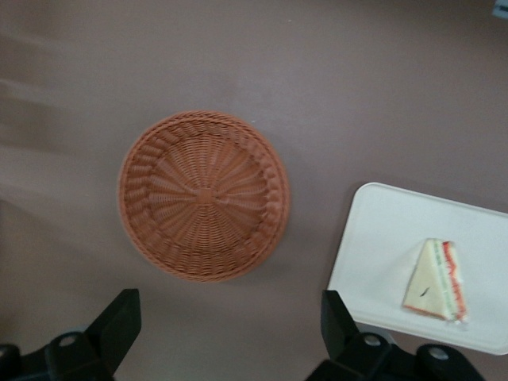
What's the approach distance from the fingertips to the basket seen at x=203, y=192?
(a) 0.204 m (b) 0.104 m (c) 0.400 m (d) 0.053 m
(c)

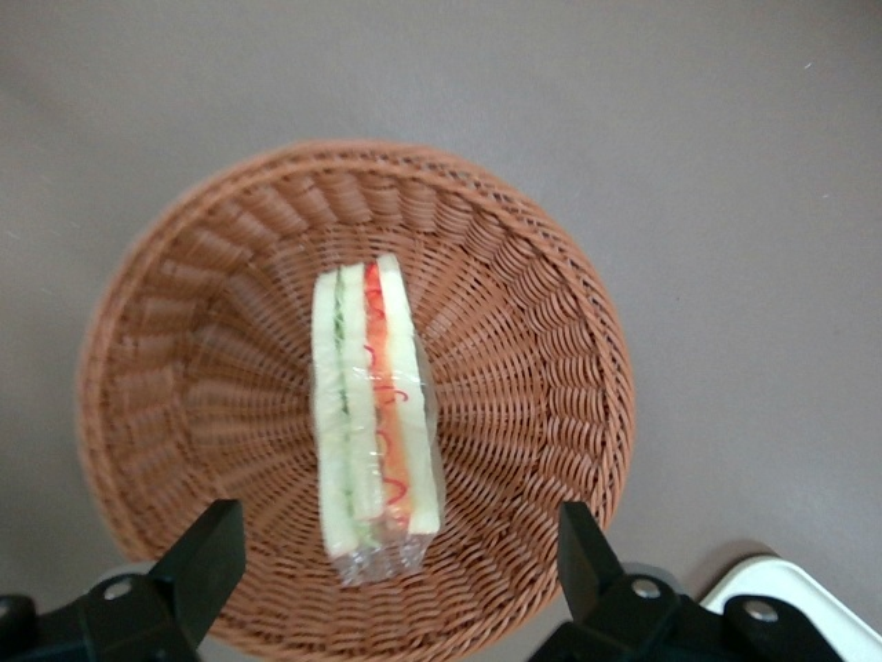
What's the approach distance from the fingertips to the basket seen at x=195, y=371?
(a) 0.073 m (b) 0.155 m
(b)

